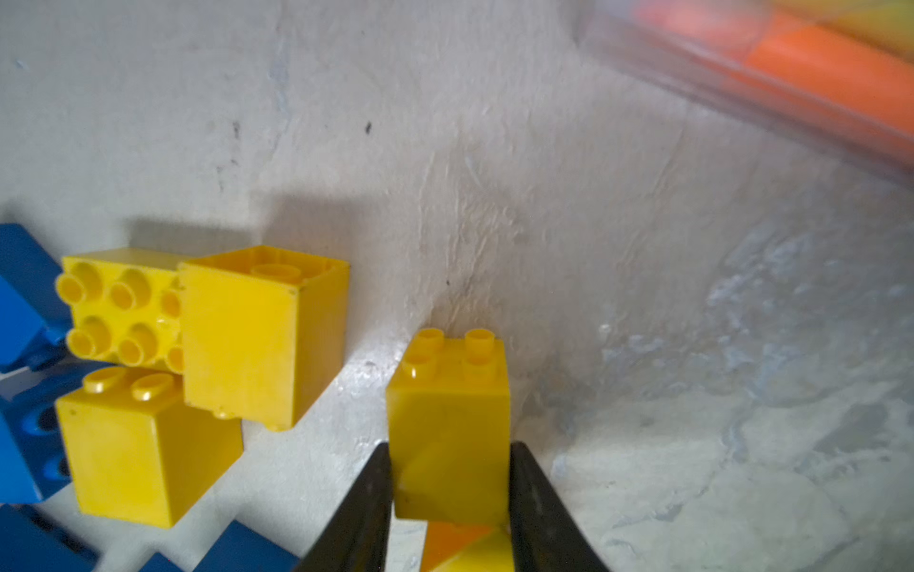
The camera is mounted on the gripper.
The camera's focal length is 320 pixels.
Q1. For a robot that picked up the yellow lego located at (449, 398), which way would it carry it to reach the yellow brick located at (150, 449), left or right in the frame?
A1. Left

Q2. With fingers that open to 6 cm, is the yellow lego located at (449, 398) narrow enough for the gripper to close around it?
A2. Yes

